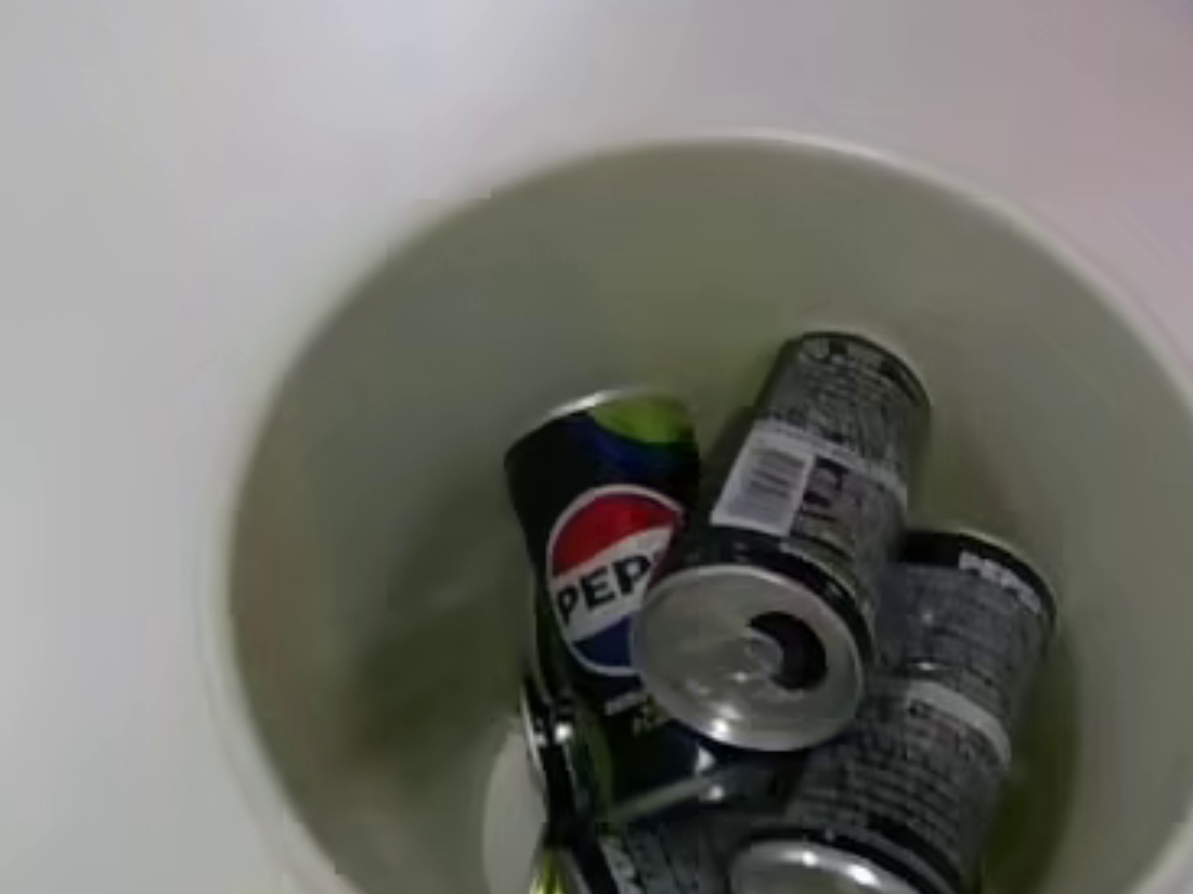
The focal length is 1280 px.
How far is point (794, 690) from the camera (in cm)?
28.3
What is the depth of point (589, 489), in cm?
32.4
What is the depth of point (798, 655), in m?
0.277
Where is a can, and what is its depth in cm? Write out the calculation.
Location: (768, 603)
Edge pixels: (697, 503), (883, 573)
Size in pixels = sqrt((883 - 697)^2 + (573 - 503)^2) = 199 px
True size: about 4.5 cm
Depth = focal length * true size / size in pixels = 1280 * 4.5 / 199 = 28.9 cm
